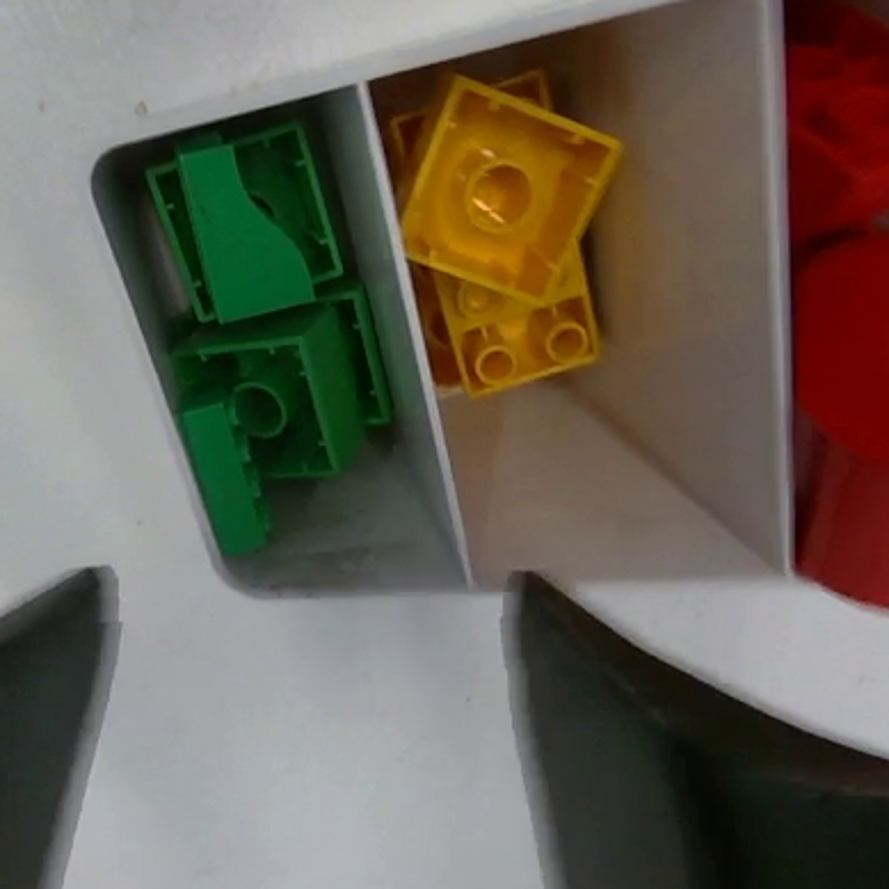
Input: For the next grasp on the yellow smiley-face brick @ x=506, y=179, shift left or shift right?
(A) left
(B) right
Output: (B)
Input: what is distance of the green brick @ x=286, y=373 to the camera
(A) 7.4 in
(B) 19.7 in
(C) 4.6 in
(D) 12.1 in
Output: (A)
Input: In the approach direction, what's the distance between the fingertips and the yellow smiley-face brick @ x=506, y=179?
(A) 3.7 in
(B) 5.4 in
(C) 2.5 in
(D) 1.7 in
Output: (C)
